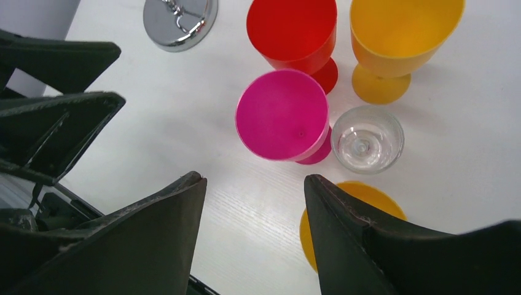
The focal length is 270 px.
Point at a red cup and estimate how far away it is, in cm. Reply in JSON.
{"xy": [290, 24], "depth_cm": 26.0}
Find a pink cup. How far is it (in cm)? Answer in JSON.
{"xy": [282, 107], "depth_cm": 29.0}
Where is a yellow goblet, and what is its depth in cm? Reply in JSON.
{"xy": [402, 29], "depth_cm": 26.0}
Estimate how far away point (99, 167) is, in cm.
50.9
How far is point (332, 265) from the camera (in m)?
0.10
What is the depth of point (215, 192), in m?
0.43
